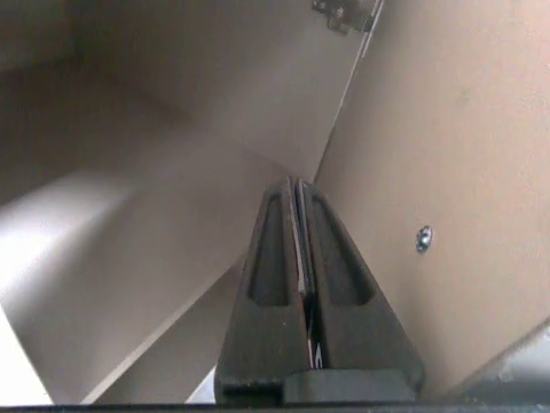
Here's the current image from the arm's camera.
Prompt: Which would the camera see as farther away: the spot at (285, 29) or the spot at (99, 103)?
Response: The spot at (99, 103).

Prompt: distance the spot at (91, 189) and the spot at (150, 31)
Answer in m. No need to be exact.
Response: About 0.27 m.

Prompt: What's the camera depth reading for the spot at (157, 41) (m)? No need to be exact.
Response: About 0.56 m.

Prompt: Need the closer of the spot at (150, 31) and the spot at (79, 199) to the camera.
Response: The spot at (79, 199).

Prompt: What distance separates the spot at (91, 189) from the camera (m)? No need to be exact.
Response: About 0.43 m.

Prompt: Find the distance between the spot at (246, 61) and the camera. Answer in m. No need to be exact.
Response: About 0.50 m.

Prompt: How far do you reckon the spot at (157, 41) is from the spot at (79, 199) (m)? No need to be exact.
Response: About 0.28 m.

